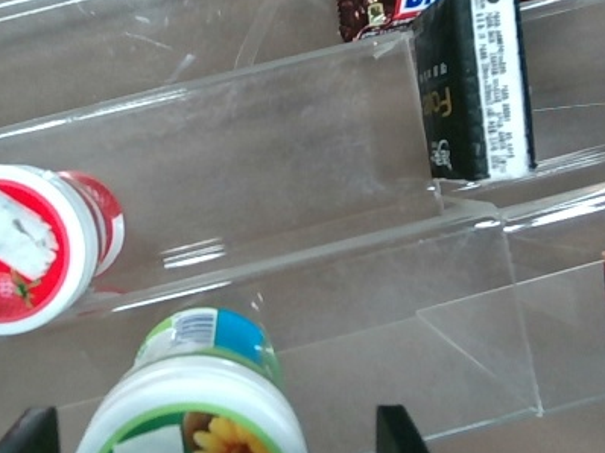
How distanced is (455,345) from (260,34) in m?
0.218

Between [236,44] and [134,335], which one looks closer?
[134,335]

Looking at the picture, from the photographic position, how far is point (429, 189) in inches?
10.94

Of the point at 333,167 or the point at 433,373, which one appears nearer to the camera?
the point at 433,373

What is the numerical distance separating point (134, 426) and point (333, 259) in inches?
4.21

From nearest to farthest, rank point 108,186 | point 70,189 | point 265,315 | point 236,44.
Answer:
point 70,189 < point 265,315 < point 108,186 < point 236,44

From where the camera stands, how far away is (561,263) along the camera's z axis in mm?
222

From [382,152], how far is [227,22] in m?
0.136

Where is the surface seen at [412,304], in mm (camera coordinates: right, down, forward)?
(40, 28, 217)

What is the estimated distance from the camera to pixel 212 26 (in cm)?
34.3

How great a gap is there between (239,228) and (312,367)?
0.086 meters

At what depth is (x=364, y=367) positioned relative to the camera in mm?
217

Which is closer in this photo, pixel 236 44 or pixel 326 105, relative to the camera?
pixel 326 105

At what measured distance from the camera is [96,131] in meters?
0.259

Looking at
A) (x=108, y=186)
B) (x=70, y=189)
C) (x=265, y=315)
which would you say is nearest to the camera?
(x=70, y=189)

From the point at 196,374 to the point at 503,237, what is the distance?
13.6cm

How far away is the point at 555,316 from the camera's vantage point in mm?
224

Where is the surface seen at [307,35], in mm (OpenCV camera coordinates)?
(3, -114, 350)

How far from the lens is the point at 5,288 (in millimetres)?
176

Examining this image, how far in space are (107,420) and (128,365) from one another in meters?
0.084

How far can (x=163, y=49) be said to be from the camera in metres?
0.340

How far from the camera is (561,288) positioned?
8.78 inches

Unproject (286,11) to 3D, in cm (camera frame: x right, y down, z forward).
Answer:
(-1.0, -12.9, 34.7)
